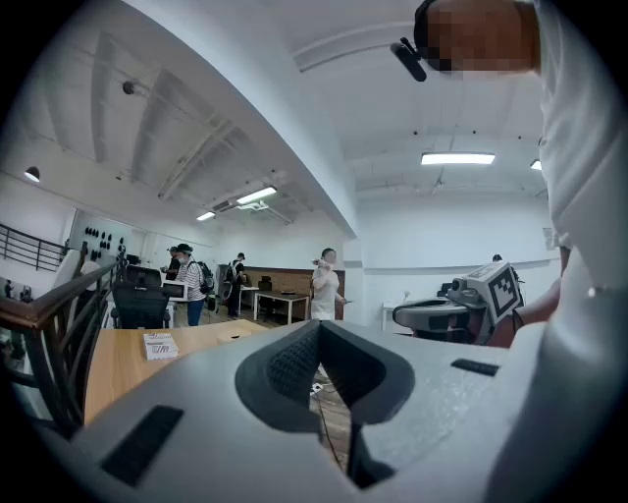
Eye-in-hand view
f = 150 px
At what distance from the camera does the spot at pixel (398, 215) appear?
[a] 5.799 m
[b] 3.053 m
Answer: [b]
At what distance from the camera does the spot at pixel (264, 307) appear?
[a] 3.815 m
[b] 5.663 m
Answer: [a]
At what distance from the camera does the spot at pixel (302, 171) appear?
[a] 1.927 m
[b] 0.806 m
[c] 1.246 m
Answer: [c]
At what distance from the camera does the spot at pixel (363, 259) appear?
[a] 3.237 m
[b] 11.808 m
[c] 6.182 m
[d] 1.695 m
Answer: [a]
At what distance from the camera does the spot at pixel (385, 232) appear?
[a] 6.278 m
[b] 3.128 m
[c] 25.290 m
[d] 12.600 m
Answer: [b]
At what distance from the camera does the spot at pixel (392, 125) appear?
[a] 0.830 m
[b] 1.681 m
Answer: [b]
